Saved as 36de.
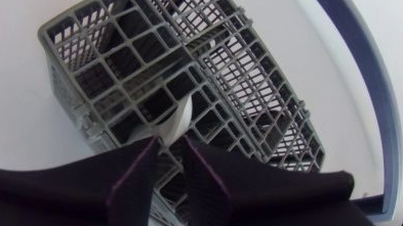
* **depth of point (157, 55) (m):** 0.133
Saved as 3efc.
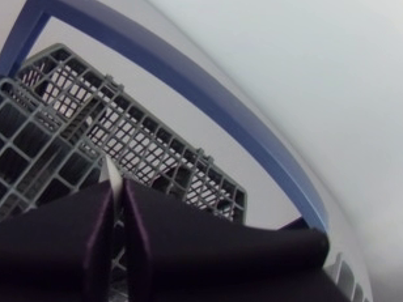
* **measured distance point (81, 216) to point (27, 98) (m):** 0.135
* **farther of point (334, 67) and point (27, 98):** point (334, 67)
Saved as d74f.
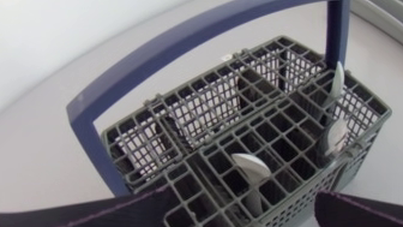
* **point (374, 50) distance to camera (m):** 0.414
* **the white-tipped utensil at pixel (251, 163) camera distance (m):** 0.165
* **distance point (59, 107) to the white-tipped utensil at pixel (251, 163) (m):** 0.438
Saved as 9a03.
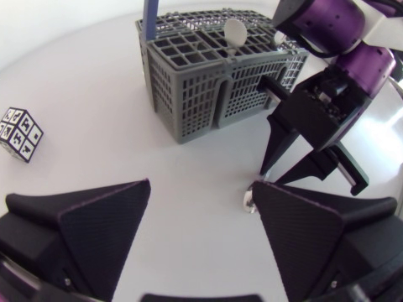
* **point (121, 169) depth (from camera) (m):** 0.226
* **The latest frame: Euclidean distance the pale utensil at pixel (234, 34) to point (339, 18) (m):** 0.116
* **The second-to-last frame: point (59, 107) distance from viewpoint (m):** 0.475
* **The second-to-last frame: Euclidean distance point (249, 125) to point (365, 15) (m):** 0.457
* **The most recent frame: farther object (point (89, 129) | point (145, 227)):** point (89, 129)
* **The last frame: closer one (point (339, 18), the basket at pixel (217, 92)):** point (339, 18)
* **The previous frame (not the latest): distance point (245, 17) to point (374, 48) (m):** 0.407
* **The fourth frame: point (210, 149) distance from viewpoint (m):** 0.252
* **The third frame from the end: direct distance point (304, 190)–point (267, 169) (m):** 0.029
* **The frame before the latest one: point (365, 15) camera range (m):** 0.472
